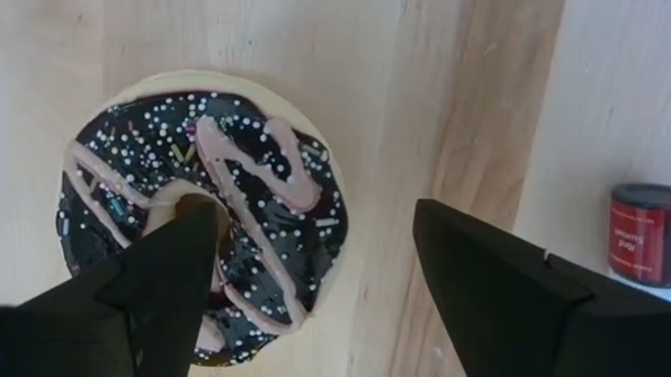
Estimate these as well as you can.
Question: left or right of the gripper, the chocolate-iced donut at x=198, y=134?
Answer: Left, judging by the image.

